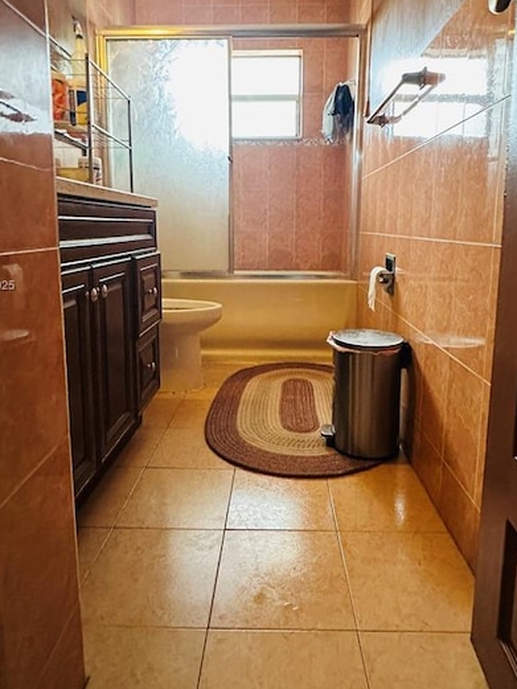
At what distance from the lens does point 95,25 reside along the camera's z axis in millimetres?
2532

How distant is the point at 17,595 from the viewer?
0.72 m

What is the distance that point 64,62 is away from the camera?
2.12 metres

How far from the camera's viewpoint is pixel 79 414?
128cm

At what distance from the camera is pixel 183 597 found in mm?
1217

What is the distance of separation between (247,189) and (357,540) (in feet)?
9.46

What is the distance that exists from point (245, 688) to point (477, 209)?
1180mm

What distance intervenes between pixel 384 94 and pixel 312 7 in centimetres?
171

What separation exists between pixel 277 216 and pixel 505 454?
121 inches

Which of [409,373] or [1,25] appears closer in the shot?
[1,25]

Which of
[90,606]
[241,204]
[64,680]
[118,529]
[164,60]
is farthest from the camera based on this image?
[241,204]

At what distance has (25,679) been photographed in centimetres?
76

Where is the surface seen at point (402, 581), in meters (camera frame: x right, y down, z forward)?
(0.38, 0.60, 1.26)

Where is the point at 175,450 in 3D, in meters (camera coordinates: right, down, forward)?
(-0.33, 0.41, 1.91)

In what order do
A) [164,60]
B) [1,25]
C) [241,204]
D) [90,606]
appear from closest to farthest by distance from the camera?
1. [1,25]
2. [90,606]
3. [164,60]
4. [241,204]

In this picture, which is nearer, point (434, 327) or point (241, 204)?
point (434, 327)

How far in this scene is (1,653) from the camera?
0.68m

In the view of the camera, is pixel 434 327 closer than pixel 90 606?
No

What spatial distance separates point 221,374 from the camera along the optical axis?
2.78 meters

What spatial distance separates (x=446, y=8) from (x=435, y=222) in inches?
25.8

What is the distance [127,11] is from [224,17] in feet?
2.35

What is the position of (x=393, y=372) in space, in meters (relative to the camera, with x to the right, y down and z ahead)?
(0.51, 0.09, 1.73)

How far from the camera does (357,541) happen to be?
140 cm
